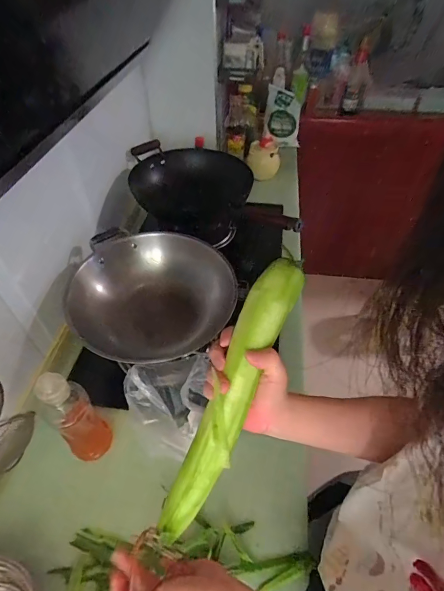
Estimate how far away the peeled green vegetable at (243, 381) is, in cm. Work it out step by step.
Edges: (290, 257), (171, 543)
True size ≈ 32.7 cm
Size in pixels = sqrt((290 - 171)^2 + (543 - 257)^2) = 310 px
Focal length ≈ 340 px
Depth = focal length * true size / size in pixels = 340 * 32.7 / 310 = 35.9 cm
